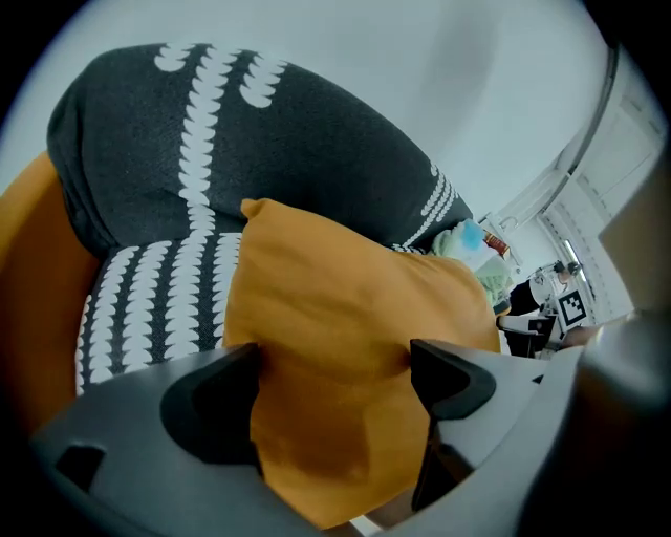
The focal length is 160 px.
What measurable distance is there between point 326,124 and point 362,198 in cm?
17.2

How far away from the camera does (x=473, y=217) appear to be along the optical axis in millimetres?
788

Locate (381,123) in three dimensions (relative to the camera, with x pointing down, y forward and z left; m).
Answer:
(-0.281, 0.240, -0.087)

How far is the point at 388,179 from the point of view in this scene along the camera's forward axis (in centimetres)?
32.8

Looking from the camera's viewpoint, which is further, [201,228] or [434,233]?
[434,233]

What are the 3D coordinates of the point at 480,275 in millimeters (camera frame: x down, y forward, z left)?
(38, 558, -638)

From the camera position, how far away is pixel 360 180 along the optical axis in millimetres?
299

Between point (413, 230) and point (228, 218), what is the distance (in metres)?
0.556

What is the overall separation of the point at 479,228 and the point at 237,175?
87.5 centimetres

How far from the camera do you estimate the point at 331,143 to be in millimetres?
223

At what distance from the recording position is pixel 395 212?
420mm

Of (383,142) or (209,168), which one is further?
(383,142)

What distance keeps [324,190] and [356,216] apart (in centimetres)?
11.7

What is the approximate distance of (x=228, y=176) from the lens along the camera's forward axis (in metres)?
0.185

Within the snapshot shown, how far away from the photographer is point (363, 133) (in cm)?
23.3

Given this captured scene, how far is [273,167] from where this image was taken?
21.0cm

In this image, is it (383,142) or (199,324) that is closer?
(199,324)
